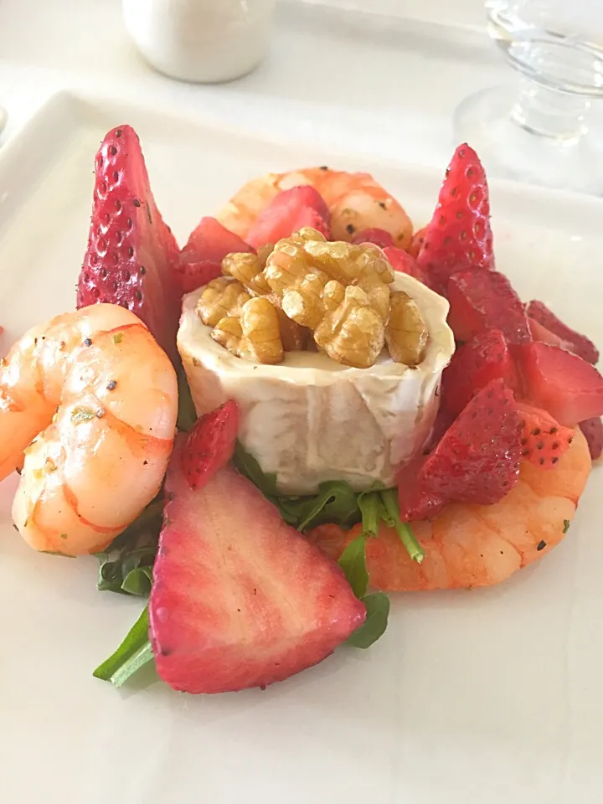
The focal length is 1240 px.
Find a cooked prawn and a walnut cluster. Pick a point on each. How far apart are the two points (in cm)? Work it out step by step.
Cooked prawn: pixel (478, 531), depth ≈ 24.9 cm
Walnut cluster: pixel (312, 304), depth ≈ 23.6 cm
Offset across the image ≈ 5.6 cm
Depth offset = 24.9 - 23.6 = 1.3 cm
Distance = √(offset across the image² + depth offset²) = √(5.6² + 1.3²) = 5.7 cm
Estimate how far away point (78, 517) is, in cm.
23.1
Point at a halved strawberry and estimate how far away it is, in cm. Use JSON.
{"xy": [239, 590], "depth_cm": 23.0}
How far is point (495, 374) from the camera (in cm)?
25.7
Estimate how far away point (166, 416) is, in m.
0.232
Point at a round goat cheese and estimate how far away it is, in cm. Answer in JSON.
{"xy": [323, 402], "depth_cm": 24.2}
